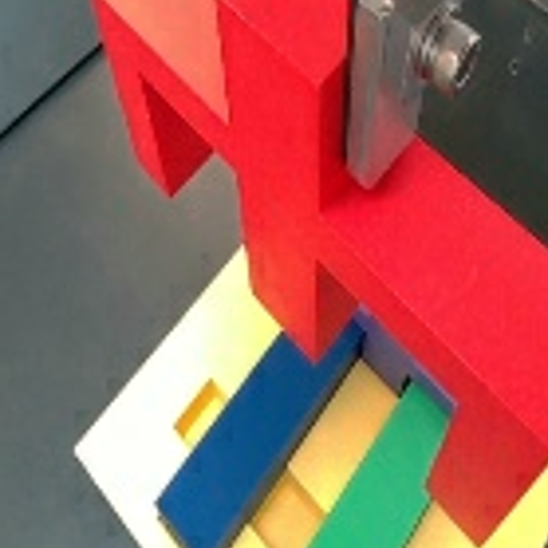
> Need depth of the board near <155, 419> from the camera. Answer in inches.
14.9
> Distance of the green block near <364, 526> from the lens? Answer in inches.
12.9
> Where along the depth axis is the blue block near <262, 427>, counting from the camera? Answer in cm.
34.8
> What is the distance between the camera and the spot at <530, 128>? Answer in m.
0.383
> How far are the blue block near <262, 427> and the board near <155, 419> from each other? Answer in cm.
7.2
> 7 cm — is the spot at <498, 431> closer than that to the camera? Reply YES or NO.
NO
